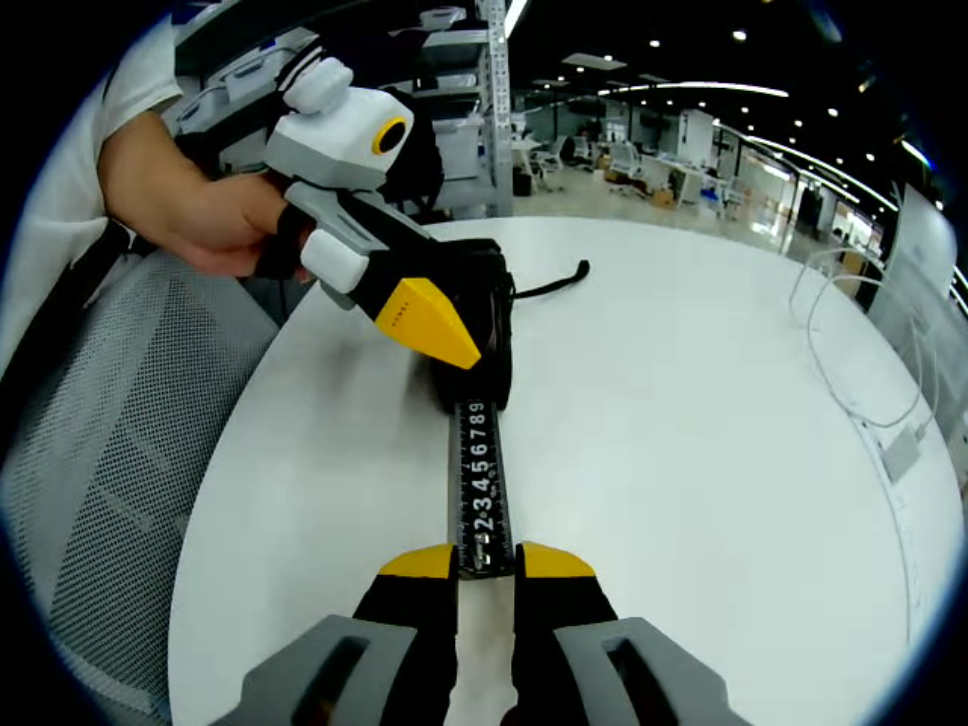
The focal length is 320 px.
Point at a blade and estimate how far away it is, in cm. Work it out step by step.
Position in the image: (481, 490)
Edge pixels: (460, 491), (505, 487)
Span in pixels = sqrt((505 - 460)^2 + (491 - 487)^2) = 45 px
Actual span: about 1.9 cm
Distance from the camera = focal length * actual span / span in pixels = 320 * 1.9 / 45 = 13.5 cm
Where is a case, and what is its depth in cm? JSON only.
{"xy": [481, 324], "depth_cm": 15.8}
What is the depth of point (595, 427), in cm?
18.4
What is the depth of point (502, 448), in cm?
17.7
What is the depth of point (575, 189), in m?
3.552
